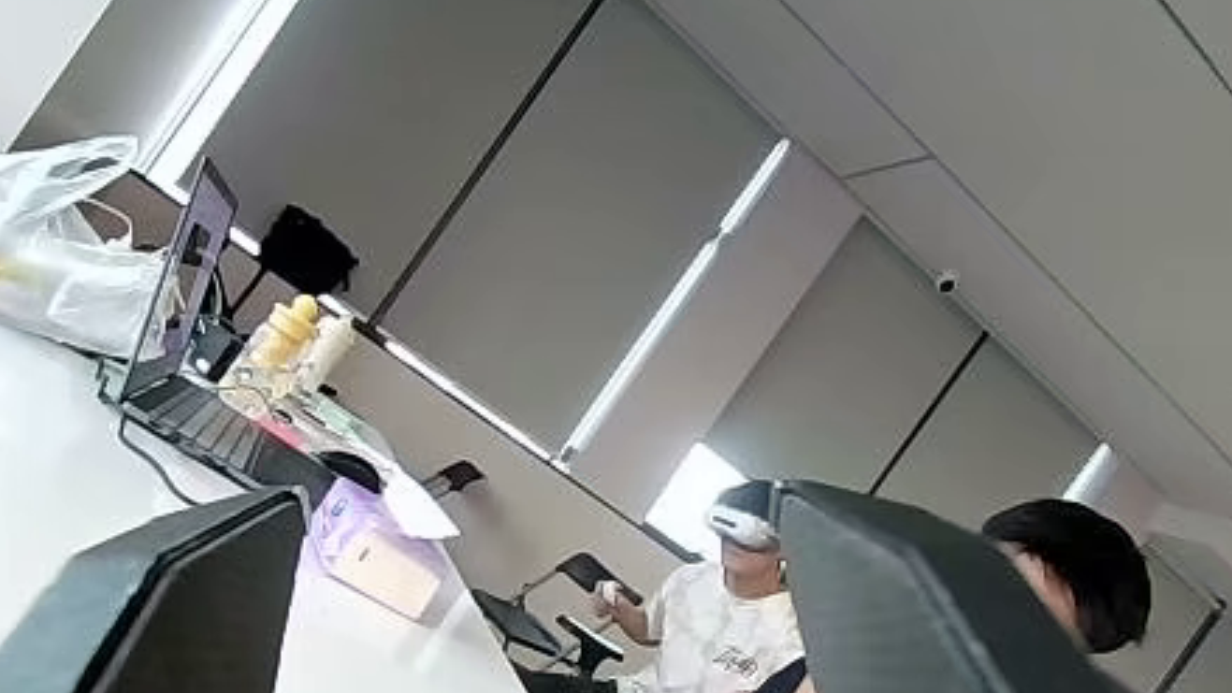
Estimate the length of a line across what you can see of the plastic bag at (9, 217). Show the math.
Actual size ≈ 15.9 cm
Edge pixels: (0, 155), (26, 330)
Size in pixels = √((26 − 0)² + (330 − 155)²) = 177 px
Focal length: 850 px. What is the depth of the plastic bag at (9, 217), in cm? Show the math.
Depth = focal length × actual size / size in pixels = 850 × 15.9 / 177 = 76.4 cm
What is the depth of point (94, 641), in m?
0.066
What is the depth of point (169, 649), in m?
0.072
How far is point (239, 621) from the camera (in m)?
0.086
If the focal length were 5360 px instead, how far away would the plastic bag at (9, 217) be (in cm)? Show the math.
Depth = focal length × actual size / size in pixels = 5360 × 15.9 / 177 = 481.5 cm
